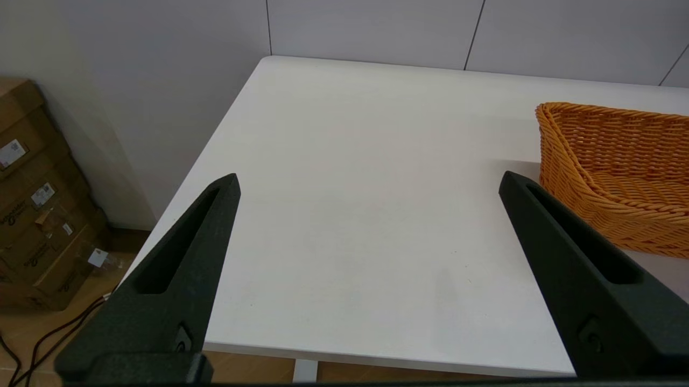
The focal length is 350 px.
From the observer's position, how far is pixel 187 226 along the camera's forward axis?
90 mm

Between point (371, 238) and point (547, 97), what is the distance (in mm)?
499

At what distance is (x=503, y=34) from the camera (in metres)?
0.657

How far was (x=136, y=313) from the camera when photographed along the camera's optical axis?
66 millimetres

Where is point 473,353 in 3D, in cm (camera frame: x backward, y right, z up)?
(-28.5, 10.2, -12.9)

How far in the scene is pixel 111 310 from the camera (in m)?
0.066

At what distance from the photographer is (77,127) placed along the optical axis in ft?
2.754

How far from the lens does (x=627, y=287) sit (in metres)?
0.073

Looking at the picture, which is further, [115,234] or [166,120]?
[115,234]

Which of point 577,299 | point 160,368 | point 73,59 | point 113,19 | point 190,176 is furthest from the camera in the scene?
point 73,59

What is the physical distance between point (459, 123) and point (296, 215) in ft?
1.049

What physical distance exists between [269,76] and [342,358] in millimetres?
514

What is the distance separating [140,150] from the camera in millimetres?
876

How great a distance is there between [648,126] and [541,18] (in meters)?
0.324

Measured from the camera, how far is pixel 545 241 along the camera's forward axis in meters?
0.096

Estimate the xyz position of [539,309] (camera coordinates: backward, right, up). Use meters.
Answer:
(-0.319, 0.175, -0.103)

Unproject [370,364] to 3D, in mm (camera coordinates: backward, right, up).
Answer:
(-286, 17, -138)

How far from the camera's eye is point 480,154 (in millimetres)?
493

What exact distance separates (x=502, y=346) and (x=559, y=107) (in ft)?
0.979

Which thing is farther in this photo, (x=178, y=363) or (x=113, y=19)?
(x=113, y=19)

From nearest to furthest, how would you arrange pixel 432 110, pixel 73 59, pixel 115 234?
pixel 432 110 < pixel 73 59 < pixel 115 234

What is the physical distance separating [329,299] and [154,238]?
0.585 ft

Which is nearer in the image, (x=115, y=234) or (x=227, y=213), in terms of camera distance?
(x=227, y=213)
